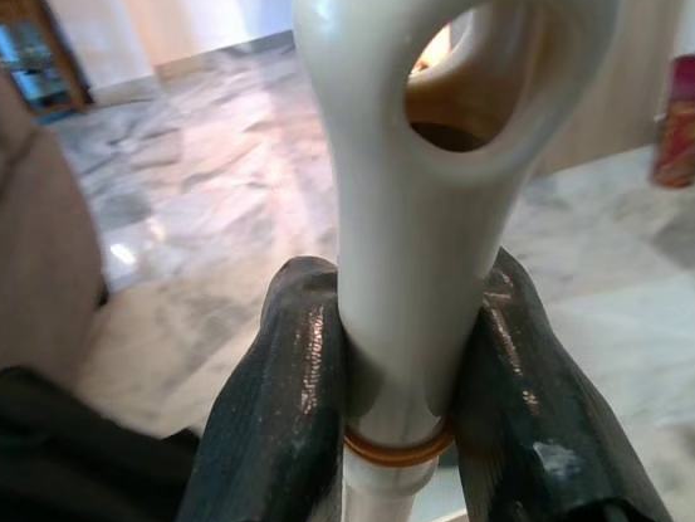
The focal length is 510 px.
- the surface at 510,271 depth: 84 millimeters.
- greater camera distance (the surface at 385,53, the surface at 425,447): The surface at 425,447.
- the surface at 684,452 distance to camera: 818 millimeters.
- the surface at 694,496 depth value: 780 millimeters.
- the surface at 322,318 depth (from camera): 74 millimeters.
- the surface at 385,53 to the surface at 425,447 straight line: 63 millimeters.
- the surface at 356,38 camera distance: 60 millimeters.
